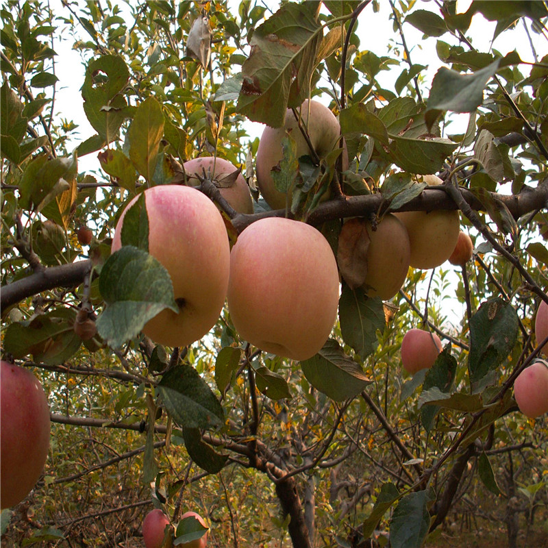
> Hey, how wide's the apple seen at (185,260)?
around 68 mm
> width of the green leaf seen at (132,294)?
around 49 mm
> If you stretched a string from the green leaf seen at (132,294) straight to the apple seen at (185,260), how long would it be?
around 61 mm
